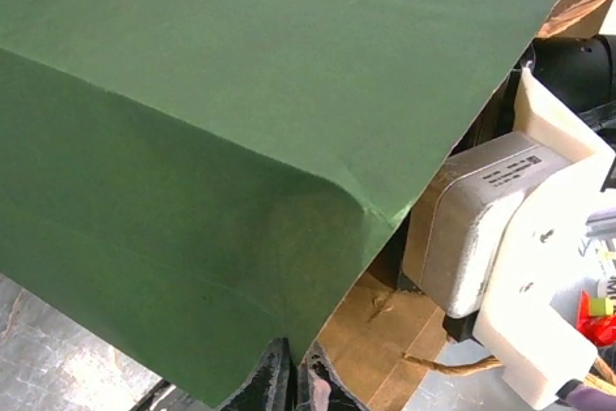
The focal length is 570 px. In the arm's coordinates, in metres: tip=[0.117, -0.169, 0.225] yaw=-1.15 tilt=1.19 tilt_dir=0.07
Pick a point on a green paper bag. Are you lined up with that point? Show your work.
Green paper bag: pixel (166, 125)
Where the gripper would land if lowered vertically: (216, 349)
Offset right in the image ~ -0.040 m
Offset up in the image ~ 0.050 m
Image right, in the arm's axes = (cos(yaw), sin(yaw)) = (cos(-1.15), sin(-1.15)) = (0.408, -0.913)
Image up, in the arm's axes = (-sin(yaw), cos(yaw)) = (0.913, 0.408)
Move = offset right * image right + offset up * image up = -0.040 * (0.408, -0.913) + 0.050 * (0.913, 0.408) = (0.029, 0.057) m
New position = tip + move = (0.117, -0.169) + (0.029, 0.057) = (0.146, -0.112) m
Distance to move = sqrt(0.029**2 + 0.057**2) = 0.064 m
Lined up (within 0.02 m)? 0.064 >= 0.02, so no
